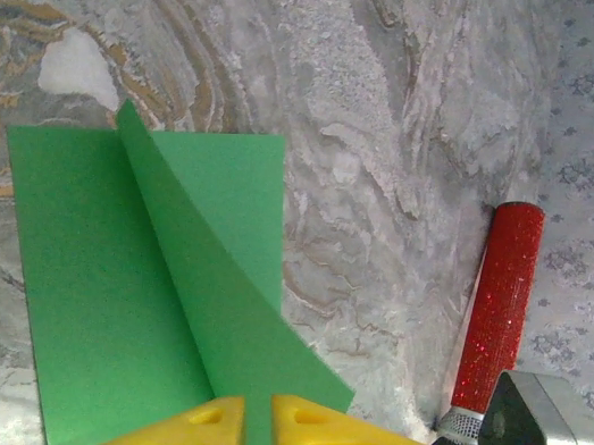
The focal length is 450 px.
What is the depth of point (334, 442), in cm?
7.1
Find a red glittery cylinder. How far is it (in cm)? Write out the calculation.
Location: (515, 234)
Edge pixels: (477, 411), (523, 202)
Apparent size = √((523 - 477)² + (411 - 202)²) = 214 px
Real size ≈ 18.1 cm
Distance = focal length · real size / apparent size = 450 · 18.1 / 214 = 38.1 cm
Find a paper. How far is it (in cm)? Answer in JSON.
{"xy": [151, 229], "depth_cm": 13.1}
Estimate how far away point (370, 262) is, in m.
0.243
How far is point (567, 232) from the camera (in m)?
0.581
